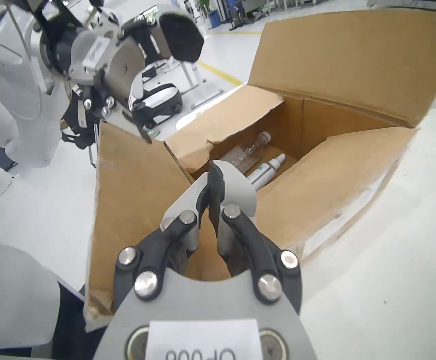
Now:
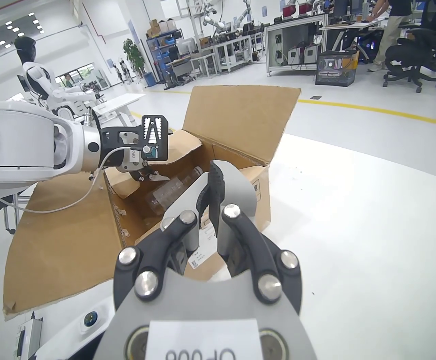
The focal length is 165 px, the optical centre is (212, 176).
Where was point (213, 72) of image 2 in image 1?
[292, 4]
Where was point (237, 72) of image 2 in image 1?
[326, 5]
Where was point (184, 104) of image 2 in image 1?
[251, 48]
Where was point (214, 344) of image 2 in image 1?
on the gripper
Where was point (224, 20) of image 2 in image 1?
out of view
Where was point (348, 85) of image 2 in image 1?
out of view
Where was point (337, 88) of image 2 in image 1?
out of view
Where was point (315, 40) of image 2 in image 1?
out of view
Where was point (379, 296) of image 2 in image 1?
out of view
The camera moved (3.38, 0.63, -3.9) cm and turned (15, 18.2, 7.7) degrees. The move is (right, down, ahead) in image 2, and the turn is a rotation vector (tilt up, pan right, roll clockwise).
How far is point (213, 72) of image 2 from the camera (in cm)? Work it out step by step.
Match in image 1: (292, 4)
Lens distortion: too large to triangulate
Depth by eye ≈ 477.9 cm
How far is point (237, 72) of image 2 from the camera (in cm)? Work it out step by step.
Match in image 1: (326, 5)
Lens distortion: too large to triangulate
Depth by eye ≈ 430.6 cm
